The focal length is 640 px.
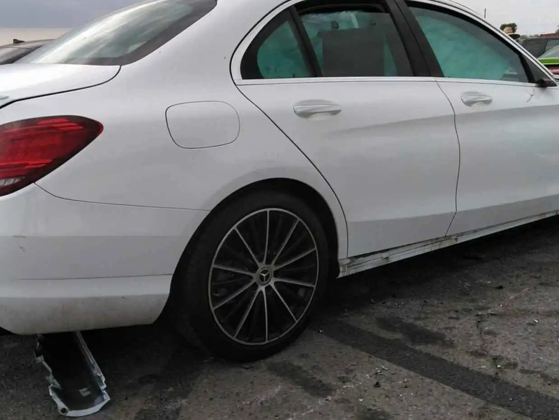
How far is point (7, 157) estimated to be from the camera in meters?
2.06

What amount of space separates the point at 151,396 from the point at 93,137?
1037 mm

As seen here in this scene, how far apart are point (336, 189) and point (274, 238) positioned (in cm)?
37

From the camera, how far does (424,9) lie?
345 cm

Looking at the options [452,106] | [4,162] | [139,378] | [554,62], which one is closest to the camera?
[4,162]

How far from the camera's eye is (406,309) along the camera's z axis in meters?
3.31

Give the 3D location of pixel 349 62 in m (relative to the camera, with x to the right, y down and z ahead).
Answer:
(0.33, -0.69, 3.01)

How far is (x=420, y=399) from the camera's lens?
245 centimetres

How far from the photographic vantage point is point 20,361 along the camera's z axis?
280 centimetres

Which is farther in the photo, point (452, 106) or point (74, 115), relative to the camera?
point (452, 106)

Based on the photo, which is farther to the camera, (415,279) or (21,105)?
(415,279)

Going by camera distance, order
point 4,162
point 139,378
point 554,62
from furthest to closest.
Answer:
point 554,62 → point 139,378 → point 4,162

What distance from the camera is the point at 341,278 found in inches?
150

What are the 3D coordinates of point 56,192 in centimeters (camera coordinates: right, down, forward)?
(-73, -6, 207)

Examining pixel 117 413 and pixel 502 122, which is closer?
pixel 117 413

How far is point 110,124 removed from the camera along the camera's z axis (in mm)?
2163

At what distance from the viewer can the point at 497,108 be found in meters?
3.54

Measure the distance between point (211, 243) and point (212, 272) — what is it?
120 millimetres

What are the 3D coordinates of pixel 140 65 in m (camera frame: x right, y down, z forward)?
(-0.52, -0.54, 2.36)

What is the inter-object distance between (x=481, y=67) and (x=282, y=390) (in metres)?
2.21

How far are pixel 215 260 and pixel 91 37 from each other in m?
1.23

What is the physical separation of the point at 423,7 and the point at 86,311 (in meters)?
2.37

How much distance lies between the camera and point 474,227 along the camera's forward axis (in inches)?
140
